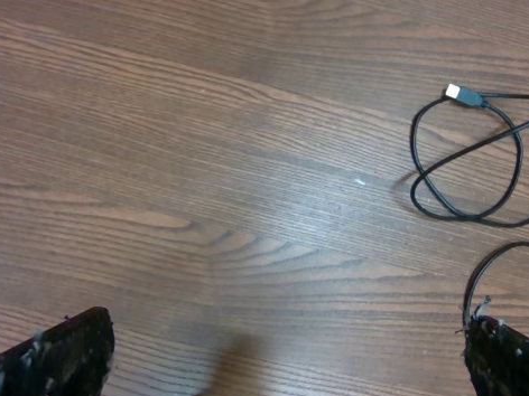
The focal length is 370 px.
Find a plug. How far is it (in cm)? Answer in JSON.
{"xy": [466, 96], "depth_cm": 40.2}
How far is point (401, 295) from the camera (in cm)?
38.8
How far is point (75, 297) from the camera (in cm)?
35.9
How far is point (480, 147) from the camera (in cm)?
40.7
